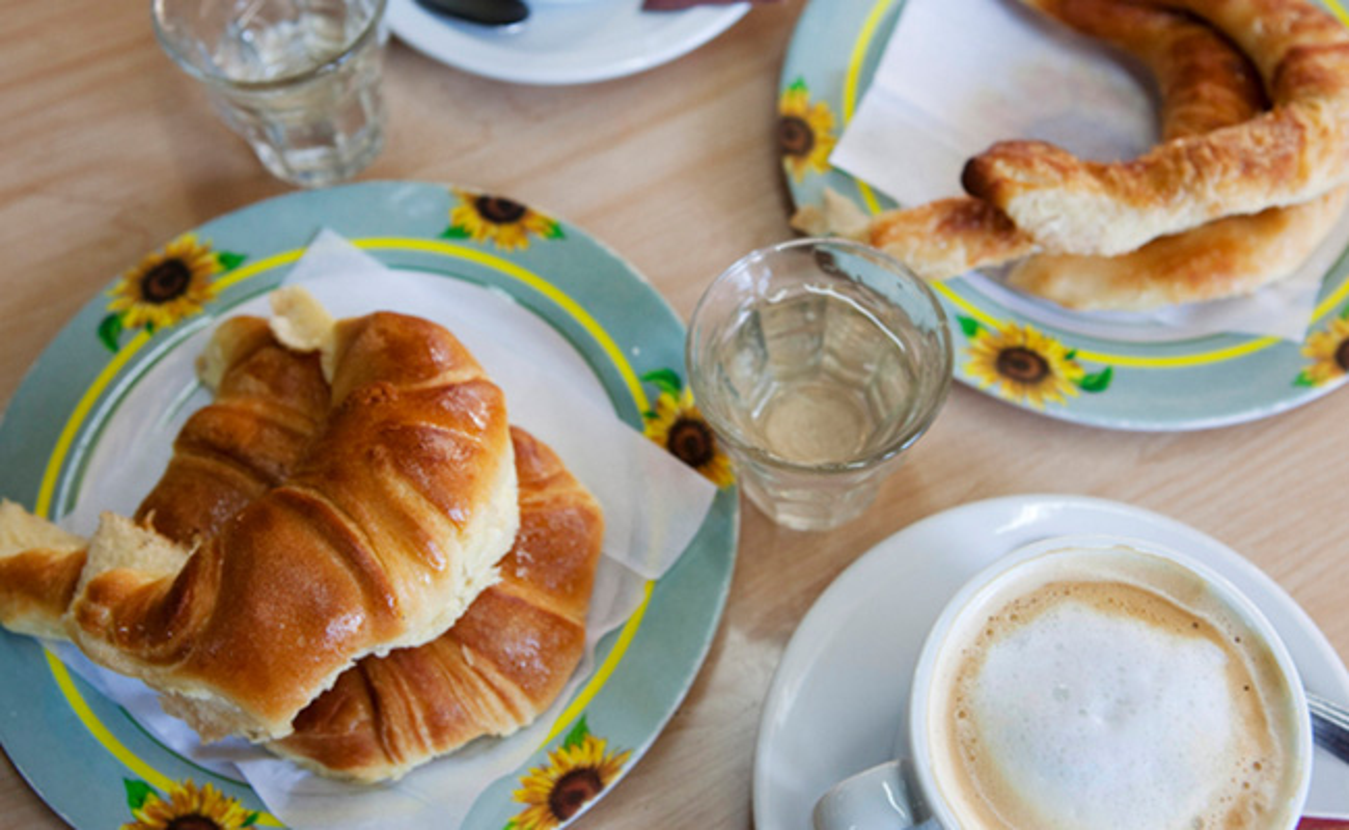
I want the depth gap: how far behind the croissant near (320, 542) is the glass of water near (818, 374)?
3.4 inches
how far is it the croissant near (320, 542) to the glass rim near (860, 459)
5.3 inches
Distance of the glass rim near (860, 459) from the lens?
17.7 inches
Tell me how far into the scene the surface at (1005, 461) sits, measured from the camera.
19.9 inches
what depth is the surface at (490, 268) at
20.5 inches
